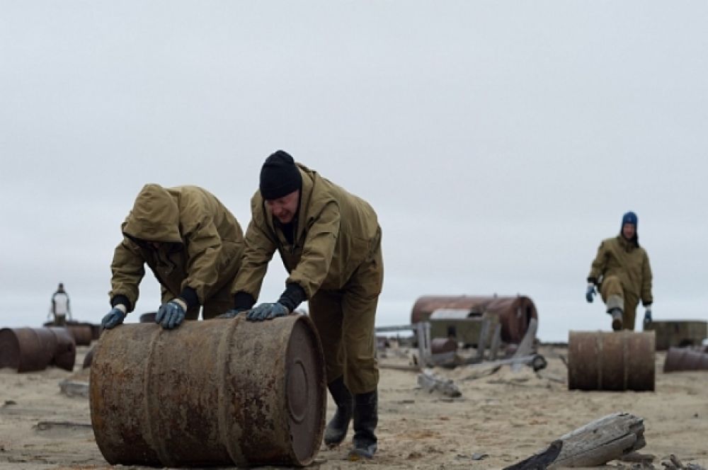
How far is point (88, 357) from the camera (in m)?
14.62
